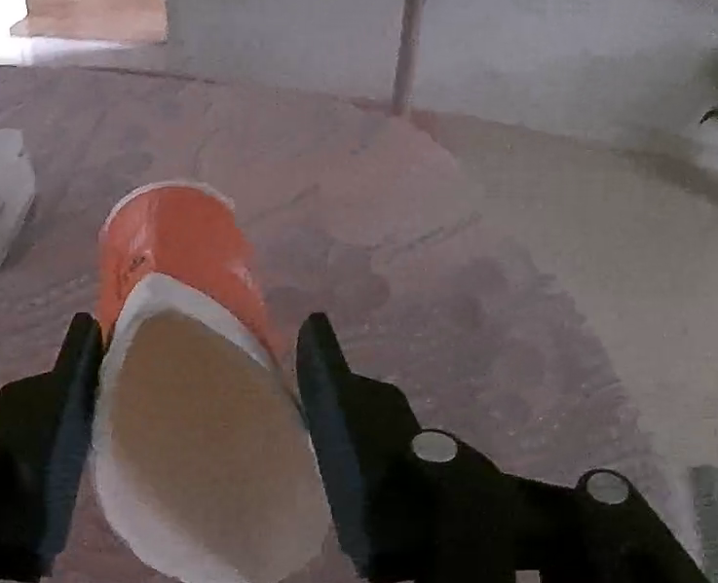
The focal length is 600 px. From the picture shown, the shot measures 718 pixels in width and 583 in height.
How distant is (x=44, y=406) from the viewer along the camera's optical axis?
0.282 ft

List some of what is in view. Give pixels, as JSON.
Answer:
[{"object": "orange cup", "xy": [193, 325]}]

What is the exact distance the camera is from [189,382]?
99 millimetres

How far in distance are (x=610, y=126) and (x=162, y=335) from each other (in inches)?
71.83

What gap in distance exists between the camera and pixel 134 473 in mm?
97

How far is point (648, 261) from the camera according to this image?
1.365 meters

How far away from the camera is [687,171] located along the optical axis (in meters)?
1.673

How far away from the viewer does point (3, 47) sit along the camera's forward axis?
1.752 metres

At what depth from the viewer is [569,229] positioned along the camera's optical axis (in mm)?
1407

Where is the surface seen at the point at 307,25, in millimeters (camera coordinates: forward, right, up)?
(1521, -120, 719)

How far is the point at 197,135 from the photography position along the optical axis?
0.295 m

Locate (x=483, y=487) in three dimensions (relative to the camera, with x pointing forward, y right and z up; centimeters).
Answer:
(8.1, 1.9, -2.8)

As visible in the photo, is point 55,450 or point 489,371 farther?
point 489,371

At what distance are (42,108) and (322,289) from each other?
204mm

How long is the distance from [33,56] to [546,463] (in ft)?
6.863

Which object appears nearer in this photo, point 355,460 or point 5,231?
point 355,460

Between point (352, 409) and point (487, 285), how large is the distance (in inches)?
6.33

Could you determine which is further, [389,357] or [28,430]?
[389,357]
